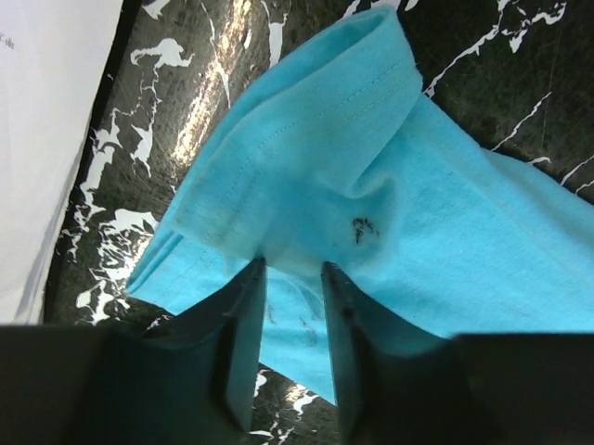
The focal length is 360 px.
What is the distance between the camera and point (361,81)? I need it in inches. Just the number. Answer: 4.6
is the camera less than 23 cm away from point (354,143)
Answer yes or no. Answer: yes
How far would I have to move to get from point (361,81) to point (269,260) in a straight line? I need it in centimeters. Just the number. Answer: 8.1
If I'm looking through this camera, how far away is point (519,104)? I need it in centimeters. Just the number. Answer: 13.1
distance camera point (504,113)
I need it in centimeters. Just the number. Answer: 13.3
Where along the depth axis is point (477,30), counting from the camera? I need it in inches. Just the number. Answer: 4.7
